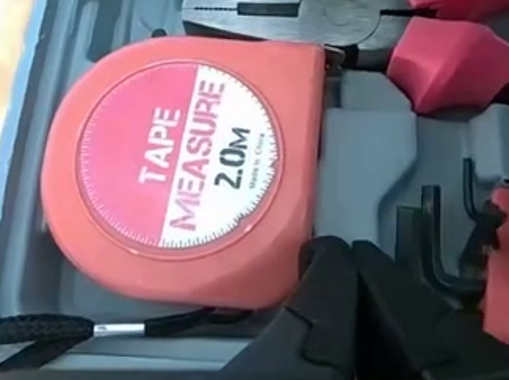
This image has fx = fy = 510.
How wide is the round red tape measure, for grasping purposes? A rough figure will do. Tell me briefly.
6 cm, roughly.
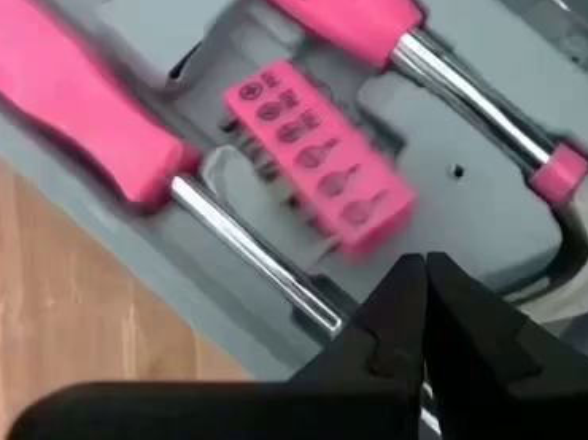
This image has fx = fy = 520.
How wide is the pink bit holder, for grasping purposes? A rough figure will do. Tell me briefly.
2 cm, roughly.
